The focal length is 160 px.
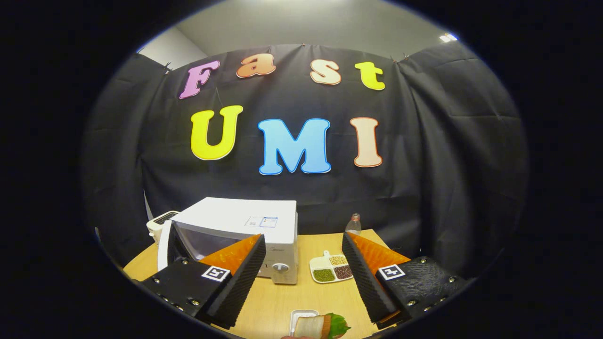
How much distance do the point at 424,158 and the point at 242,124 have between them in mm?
1030

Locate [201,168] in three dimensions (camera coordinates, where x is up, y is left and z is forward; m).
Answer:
(0.023, 0.532, 0.662)

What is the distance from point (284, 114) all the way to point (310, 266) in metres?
0.757

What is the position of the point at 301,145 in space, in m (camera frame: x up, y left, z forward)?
(0.145, 0.005, 0.705)

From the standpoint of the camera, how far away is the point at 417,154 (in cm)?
69.6

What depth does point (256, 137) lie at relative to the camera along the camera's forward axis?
0.687 meters

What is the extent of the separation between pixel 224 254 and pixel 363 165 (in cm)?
75.2

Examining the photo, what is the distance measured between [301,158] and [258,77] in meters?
0.563

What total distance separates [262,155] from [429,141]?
3.048 feet

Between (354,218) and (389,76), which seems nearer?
(354,218)

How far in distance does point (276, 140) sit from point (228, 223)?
0.477 metres

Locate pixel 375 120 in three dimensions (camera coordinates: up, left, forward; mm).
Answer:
(327, -403, 716)

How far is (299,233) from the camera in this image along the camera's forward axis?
0.742 meters

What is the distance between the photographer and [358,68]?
2.222 ft

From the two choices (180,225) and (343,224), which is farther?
(343,224)

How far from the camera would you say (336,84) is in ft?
2.244

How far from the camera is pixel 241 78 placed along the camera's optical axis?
0.619 m

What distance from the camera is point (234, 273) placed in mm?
67

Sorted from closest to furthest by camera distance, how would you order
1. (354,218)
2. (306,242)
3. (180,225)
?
(180,225) → (354,218) → (306,242)

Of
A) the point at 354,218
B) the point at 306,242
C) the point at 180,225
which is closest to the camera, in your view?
the point at 180,225

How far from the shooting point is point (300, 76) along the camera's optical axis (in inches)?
26.05

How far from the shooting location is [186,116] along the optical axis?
61.2 cm
